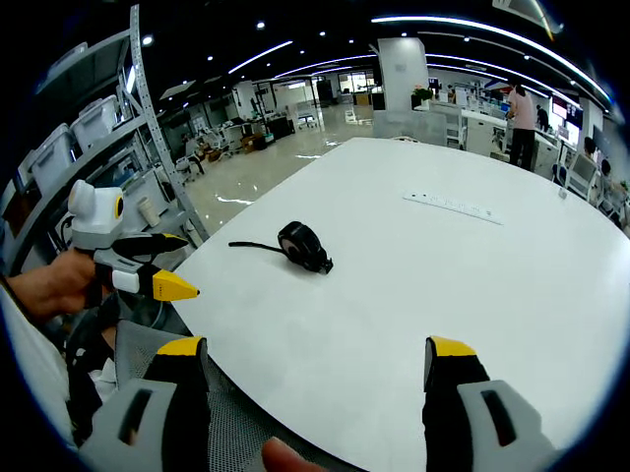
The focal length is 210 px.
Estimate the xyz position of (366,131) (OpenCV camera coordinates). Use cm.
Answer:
(105.9, -248.3, 413.1)

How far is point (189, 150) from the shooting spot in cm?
386.5

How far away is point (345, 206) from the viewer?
56.2 centimetres

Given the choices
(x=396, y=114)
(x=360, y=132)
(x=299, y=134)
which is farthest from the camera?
(x=299, y=134)

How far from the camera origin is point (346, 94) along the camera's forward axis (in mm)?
5276

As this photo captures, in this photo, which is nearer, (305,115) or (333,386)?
(333,386)

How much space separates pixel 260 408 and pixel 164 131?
23.131 feet

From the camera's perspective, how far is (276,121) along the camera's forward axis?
4.60 m

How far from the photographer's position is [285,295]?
0.38 metres

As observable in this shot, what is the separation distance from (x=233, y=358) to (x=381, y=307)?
0.26 m

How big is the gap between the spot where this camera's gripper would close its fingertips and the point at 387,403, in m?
0.19

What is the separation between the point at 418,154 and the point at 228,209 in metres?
2.33

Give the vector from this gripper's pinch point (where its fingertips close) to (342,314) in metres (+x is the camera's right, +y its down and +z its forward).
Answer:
(0.033, 0.058, 0.202)

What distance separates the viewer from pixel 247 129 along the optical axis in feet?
14.73

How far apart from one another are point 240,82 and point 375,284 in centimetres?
701.5

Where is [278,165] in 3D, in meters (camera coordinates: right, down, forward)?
(-0.702, -1.291, 3.325)

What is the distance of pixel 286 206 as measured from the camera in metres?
0.61

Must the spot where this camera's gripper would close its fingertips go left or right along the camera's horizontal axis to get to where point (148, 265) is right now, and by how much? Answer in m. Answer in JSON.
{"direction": "left", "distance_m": 0.190}

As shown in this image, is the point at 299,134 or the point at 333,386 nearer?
the point at 333,386

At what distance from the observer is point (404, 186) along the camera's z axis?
0.60 m

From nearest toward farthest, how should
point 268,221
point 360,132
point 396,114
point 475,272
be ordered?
1. point 475,272
2. point 268,221
3. point 396,114
4. point 360,132

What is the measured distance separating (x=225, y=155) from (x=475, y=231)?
5579 mm

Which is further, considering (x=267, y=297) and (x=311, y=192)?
(x=311, y=192)

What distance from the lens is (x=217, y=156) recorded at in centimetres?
455.1

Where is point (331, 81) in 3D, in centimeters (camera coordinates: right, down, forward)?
(36.5, -499.9, 506.3)

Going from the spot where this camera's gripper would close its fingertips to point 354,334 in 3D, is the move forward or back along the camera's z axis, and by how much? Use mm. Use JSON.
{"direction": "forward", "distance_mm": 169}

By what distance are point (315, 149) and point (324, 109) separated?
295.3 centimetres
